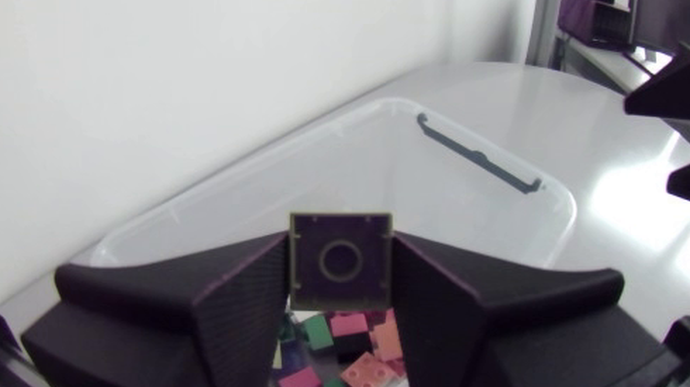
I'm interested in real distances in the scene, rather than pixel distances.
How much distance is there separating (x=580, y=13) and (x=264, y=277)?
1.396 metres

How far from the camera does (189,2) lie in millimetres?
320

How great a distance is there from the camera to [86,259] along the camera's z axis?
35.7cm

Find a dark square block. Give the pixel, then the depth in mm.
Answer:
[341,261], 97 mm

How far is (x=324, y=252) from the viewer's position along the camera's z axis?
0.097m

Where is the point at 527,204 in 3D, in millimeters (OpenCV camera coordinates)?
(136, 12, 212)

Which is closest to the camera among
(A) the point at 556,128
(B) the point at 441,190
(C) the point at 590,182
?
(B) the point at 441,190

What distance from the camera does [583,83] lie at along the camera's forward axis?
66.7 centimetres

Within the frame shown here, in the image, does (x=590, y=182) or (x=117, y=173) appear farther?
(x=590, y=182)

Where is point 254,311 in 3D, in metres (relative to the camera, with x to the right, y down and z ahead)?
(-0.020, 0.027, 0.067)

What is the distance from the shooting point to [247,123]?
0.494m

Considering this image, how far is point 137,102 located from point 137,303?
41.1 cm

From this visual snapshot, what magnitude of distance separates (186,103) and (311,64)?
0.755 feet

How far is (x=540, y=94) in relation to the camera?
0.620 metres

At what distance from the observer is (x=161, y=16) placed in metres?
0.305

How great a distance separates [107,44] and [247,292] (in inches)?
15.40

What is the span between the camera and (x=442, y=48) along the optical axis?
0.783m

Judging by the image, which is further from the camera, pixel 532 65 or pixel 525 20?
pixel 525 20
